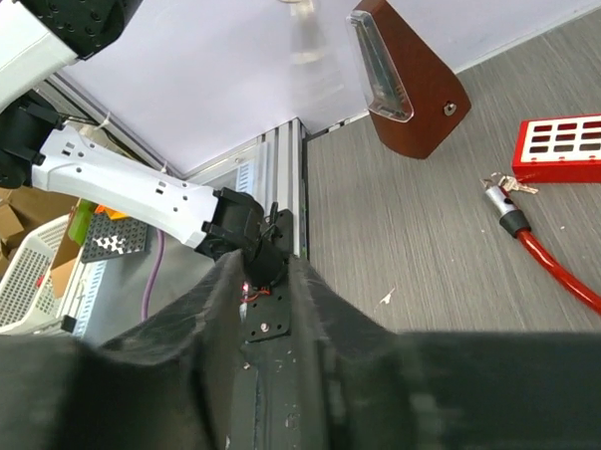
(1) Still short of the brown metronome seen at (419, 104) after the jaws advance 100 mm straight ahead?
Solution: Yes.
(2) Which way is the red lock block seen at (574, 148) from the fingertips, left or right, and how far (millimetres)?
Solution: 305 mm to the right.
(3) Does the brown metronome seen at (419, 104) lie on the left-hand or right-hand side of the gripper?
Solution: Right.
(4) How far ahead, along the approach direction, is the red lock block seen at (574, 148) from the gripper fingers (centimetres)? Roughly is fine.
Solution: 24 cm.
